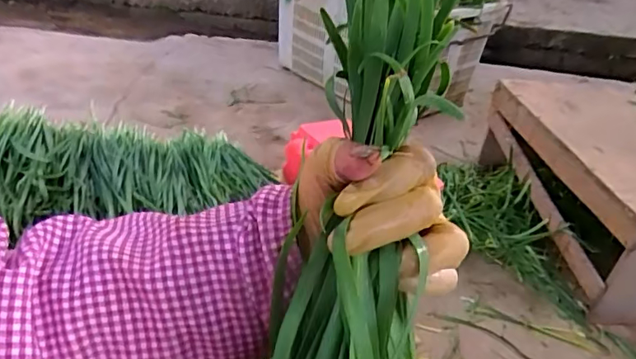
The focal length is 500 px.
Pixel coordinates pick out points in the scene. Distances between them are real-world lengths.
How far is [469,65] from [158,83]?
1036mm

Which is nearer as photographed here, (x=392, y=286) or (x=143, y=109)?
(x=392, y=286)

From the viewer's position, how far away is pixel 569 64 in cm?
261.6

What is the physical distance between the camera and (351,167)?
25.2 cm

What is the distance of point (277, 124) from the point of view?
1501mm

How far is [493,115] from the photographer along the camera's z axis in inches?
52.43

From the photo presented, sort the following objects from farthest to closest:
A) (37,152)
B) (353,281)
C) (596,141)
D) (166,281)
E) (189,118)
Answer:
(189,118) → (596,141) → (37,152) → (166,281) → (353,281)

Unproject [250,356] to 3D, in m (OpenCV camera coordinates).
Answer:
(-0.044, 0.115, 0.325)

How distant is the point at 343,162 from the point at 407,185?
0.111ft

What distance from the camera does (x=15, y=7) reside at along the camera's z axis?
2084mm

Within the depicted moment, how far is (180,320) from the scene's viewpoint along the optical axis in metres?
0.301

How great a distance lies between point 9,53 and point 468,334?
1673 mm

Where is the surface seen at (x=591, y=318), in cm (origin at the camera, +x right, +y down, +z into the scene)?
(52.5, 26.6, 97.0)

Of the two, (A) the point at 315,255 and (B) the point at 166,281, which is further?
(B) the point at 166,281

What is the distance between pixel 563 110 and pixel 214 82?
1063mm

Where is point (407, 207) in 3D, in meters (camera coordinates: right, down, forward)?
(0.045, 0.014, 0.253)

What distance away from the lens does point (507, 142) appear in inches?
50.89

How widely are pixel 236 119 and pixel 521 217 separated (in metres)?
0.805

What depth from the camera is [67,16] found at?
2113mm

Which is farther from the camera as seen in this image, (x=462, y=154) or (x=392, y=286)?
(x=462, y=154)

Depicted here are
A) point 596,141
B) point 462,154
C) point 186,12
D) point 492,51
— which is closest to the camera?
point 596,141

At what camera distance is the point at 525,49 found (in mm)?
2540

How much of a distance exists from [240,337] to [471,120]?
1541 millimetres
